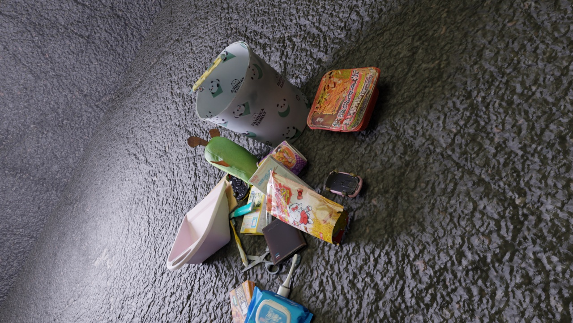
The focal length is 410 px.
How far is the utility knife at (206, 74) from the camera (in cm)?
113.1
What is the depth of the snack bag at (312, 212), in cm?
93.7
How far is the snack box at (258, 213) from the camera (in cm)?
113.3
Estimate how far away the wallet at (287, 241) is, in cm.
102.1
